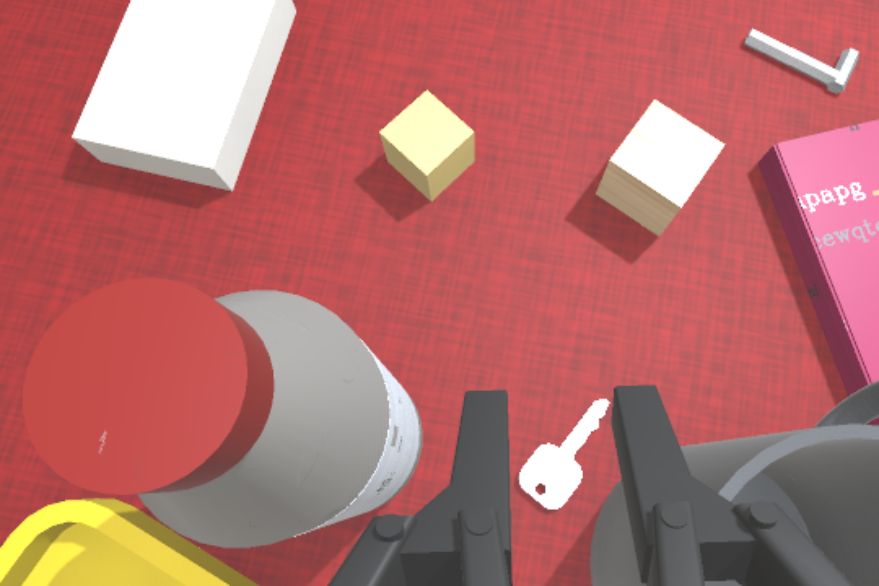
| the block at (658, 166) L-R distance from jaws (centimetres) | right 5 |
| gripper nearer the bottle vs the box at (186, 87) | bottle |
| the hex key at (806, 62) distance from fingertips (centimetres) | 23 |
